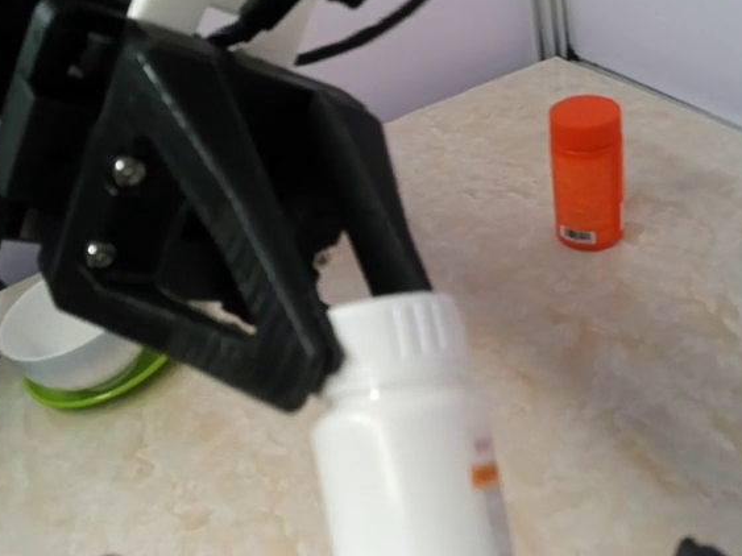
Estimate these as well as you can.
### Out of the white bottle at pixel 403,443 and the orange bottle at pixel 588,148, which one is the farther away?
The orange bottle.

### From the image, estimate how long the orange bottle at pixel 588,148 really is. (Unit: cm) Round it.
Approximately 11 centimetres.

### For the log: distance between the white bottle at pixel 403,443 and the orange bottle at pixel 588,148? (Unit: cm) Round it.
Approximately 38 centimetres.

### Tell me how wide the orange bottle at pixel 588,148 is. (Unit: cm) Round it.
Approximately 5 centimetres.

